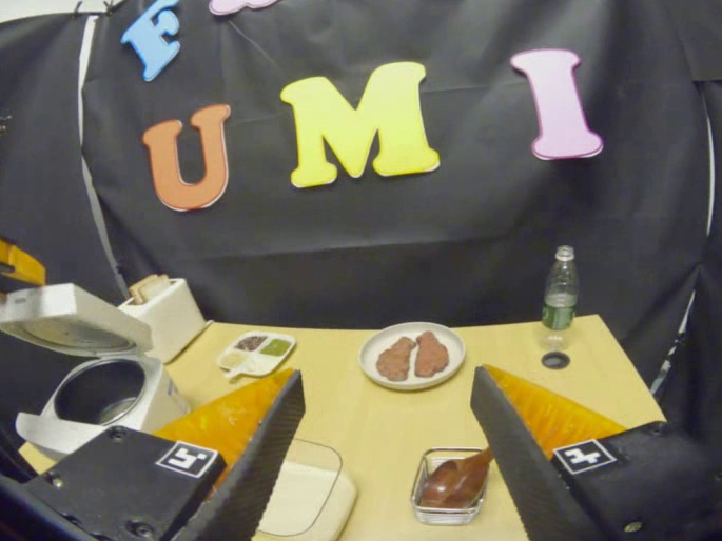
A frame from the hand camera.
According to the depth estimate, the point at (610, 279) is 68.3 cm from the camera.
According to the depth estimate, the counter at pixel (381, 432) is 46.7 cm from the camera.
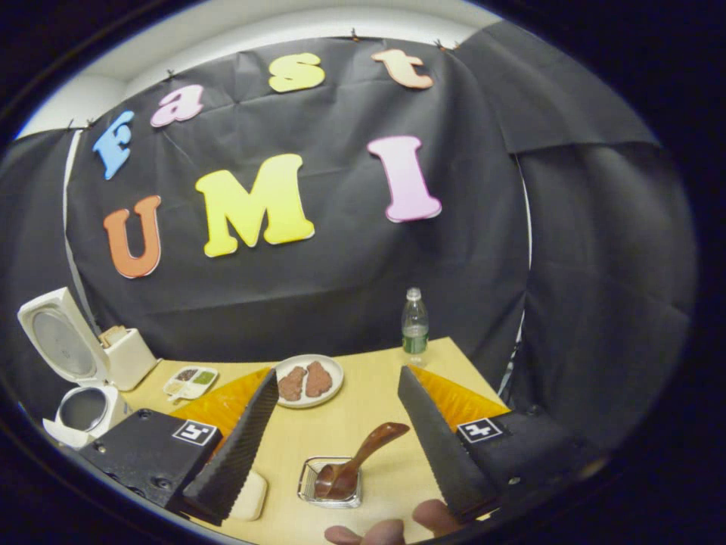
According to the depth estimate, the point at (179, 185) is 58.5 cm from the camera.
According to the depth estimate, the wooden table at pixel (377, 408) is 42.7 cm from the camera.
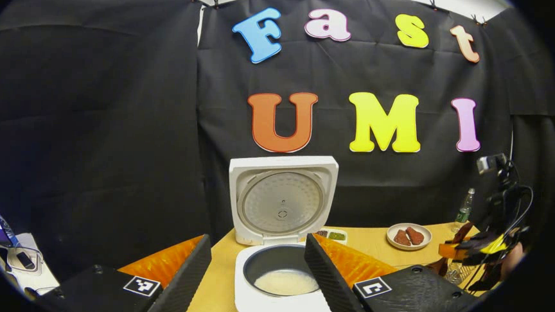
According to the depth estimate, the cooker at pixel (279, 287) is 38.9 cm from the camera.
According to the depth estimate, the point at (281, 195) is 42.5 cm from the camera.
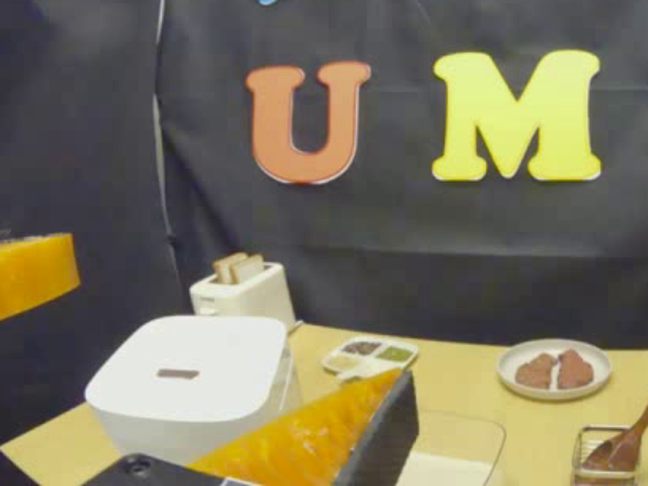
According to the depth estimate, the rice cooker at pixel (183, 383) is 56.6 cm from the camera.
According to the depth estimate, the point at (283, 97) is 117.0 cm from the camera.
